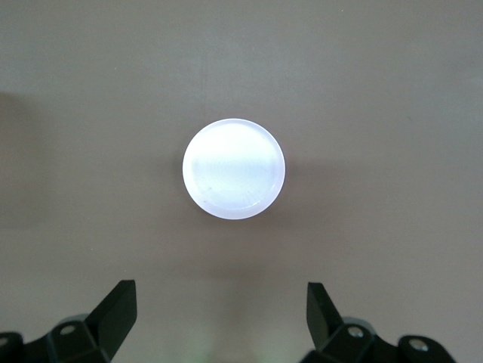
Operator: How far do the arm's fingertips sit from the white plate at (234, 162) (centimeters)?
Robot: 38.9 cm.
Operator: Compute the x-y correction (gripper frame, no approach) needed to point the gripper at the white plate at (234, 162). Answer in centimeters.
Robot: 0.3 cm to the left, 5.2 cm up.
